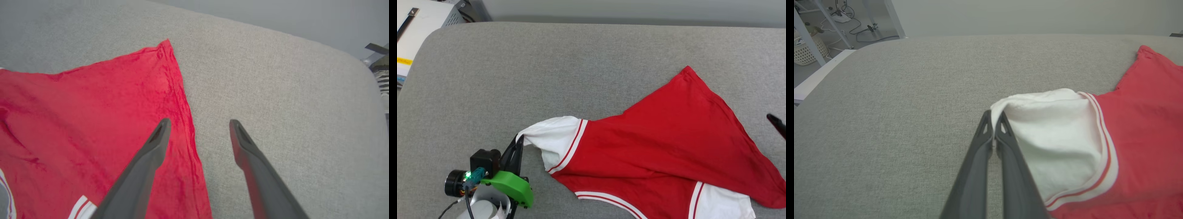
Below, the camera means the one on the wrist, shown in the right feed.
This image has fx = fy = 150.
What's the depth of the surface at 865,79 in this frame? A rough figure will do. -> Looks like 26 centimetres.
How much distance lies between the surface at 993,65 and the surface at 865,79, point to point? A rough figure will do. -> About 23 centimetres apart.
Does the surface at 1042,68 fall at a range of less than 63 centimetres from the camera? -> yep
